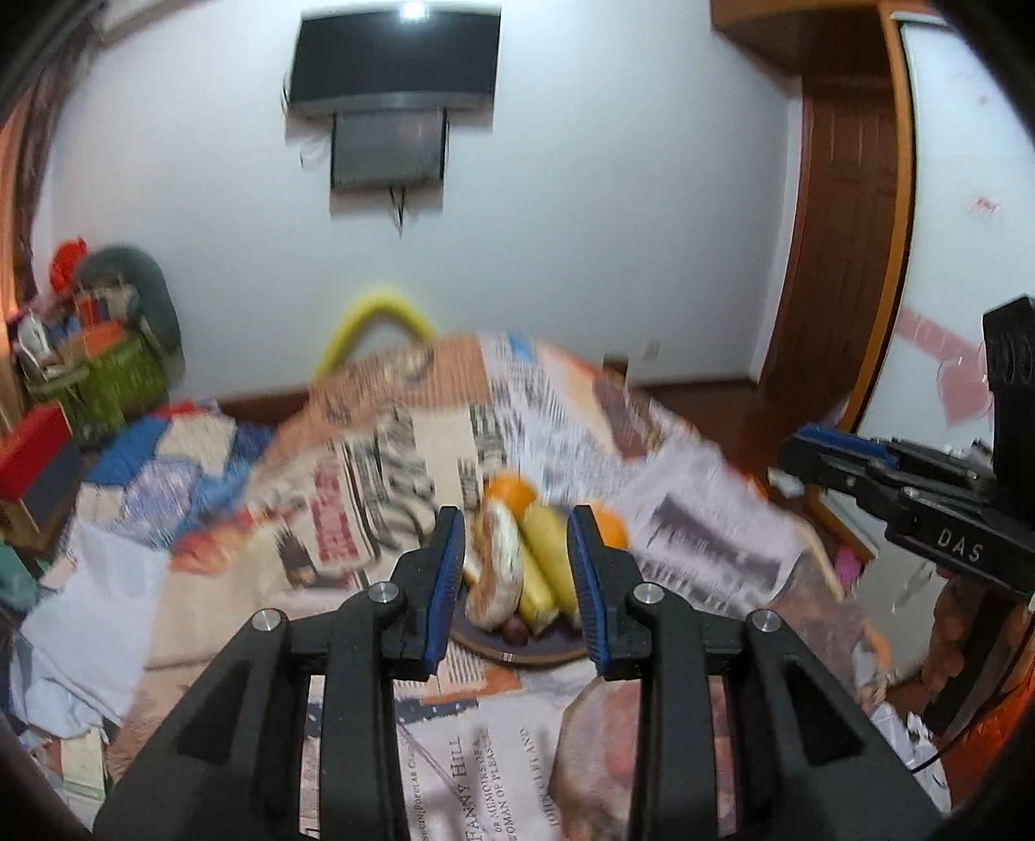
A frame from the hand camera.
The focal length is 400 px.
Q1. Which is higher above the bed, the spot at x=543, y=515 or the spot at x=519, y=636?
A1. the spot at x=543, y=515

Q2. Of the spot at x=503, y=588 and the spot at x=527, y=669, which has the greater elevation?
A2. the spot at x=503, y=588

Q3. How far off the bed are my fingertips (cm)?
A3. approximately 19.9 centimetres

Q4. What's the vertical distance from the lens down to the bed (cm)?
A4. approximately 29.3 centimetres

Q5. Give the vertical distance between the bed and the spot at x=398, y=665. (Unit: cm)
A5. approximately 21.7 centimetres

